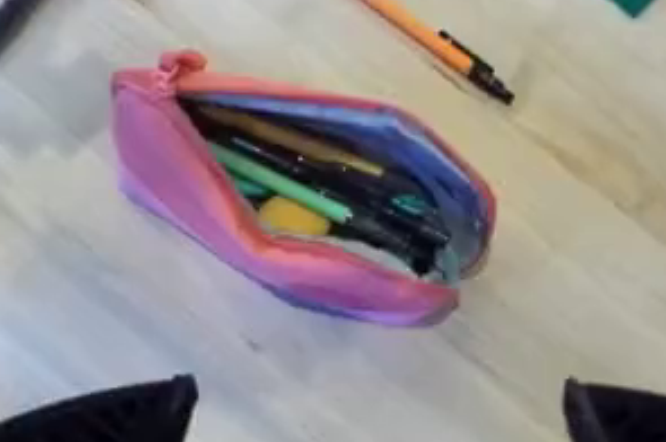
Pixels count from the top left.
Operator: Quick check: width of the pink bag? No need to be exact.
Robot: about 10 centimetres
Operator: I'm curious how long the pink bag is. No need to be exact.
Robot: about 22 centimetres
Operator: What's nearer the camera in this picture, the pink bag or the orange pen?
Robot: the pink bag
